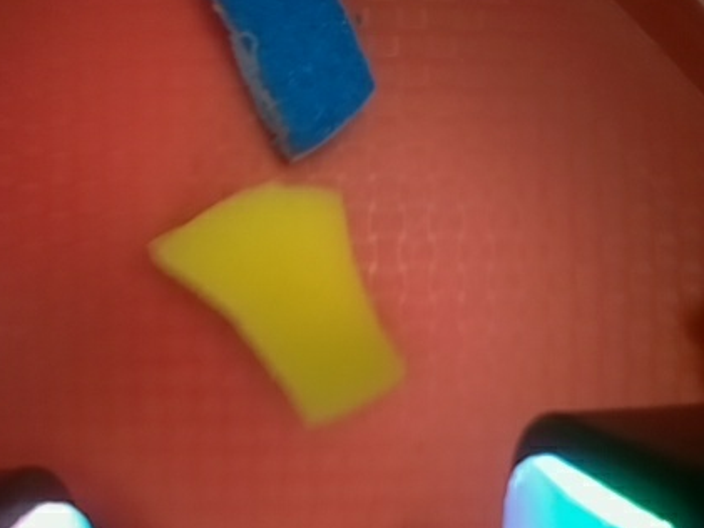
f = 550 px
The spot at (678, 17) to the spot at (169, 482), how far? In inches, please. They're about 7.5 inches apart.
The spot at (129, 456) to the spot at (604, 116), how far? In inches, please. They're about 6.4 inches apart.
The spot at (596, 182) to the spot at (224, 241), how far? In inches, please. They're about 4.1 inches apart.
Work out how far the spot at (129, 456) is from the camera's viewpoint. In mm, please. Somewhere near 144 millimetres.
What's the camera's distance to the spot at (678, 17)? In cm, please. Roughly 15.4 centimetres from the viewpoint.
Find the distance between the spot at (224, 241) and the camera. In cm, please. Somewhere near 11.6 centimetres.
